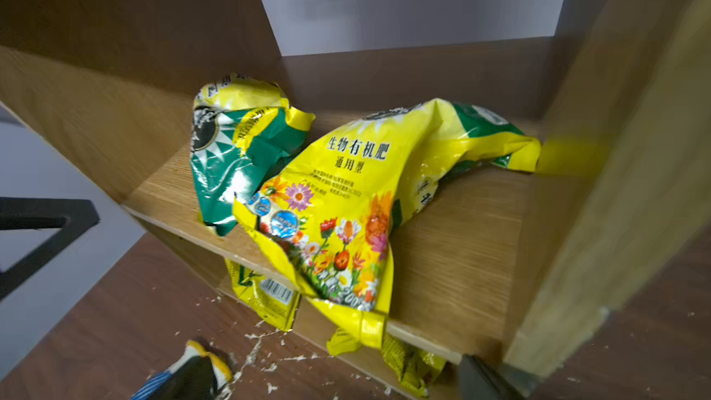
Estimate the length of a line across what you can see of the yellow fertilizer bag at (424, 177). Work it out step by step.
Actual span ≈ 11.5 cm
Edge pixels: (294, 284), (500, 116)
Span in the image = √((500 - 294)² + (284 - 116)²) = 266 px
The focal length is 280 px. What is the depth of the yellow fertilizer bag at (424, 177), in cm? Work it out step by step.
Distance = focal length · actual span / span in the image = 280 · 11.5 / 266 = 12.1 cm
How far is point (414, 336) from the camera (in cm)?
11.5
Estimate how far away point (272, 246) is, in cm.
13.0
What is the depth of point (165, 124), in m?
0.239
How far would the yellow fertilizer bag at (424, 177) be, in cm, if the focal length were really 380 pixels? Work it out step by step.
Distance = focal length · actual span / span in the image = 380 · 11.5 / 266 = 16.4 cm
